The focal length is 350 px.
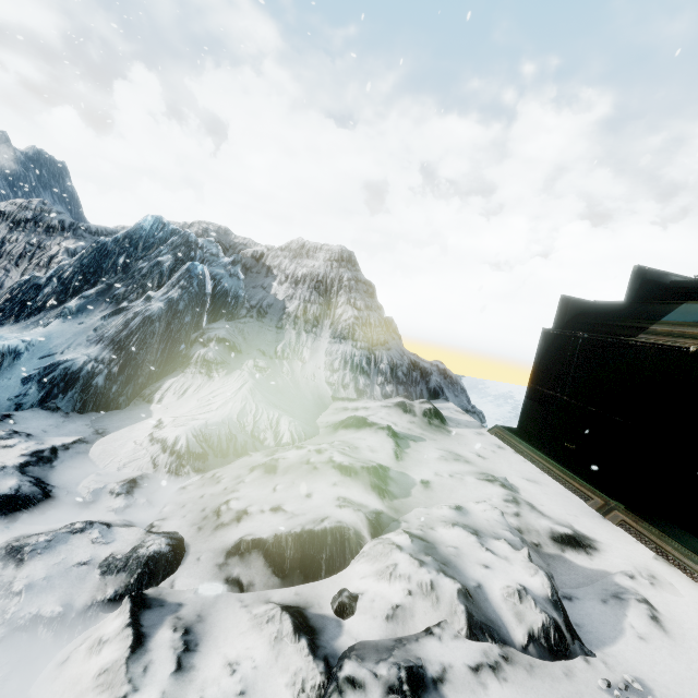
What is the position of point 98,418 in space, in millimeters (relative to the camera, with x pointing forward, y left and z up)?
(7461, 5351, -1481)

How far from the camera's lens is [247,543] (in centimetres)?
409

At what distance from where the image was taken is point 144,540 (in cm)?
421

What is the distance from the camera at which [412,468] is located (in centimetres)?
618

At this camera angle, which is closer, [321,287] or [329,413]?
[329,413]

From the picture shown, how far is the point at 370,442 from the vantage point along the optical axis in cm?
680

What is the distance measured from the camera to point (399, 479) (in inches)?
227

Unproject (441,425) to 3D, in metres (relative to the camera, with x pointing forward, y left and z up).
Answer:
(8.50, -2.24, -1.87)

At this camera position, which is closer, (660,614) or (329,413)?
(660,614)

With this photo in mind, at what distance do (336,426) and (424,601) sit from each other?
4751 mm

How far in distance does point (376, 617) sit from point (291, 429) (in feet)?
15.8

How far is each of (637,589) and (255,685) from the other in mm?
4272

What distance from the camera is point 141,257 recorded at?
11.6 metres

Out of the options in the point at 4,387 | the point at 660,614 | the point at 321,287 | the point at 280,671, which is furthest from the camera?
the point at 321,287

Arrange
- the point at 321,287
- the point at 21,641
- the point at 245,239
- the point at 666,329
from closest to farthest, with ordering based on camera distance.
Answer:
1. the point at 21,641
2. the point at 666,329
3. the point at 321,287
4. the point at 245,239

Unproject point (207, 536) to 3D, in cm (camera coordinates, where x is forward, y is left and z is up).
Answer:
(441, 178, -236)

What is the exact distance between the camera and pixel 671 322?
652 cm

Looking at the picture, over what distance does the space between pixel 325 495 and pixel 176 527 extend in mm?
2028

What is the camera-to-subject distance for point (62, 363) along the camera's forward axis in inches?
306

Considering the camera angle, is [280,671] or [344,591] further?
[344,591]

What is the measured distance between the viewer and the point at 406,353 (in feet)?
41.4

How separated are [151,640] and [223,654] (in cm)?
64

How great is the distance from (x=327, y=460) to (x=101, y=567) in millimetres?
3022
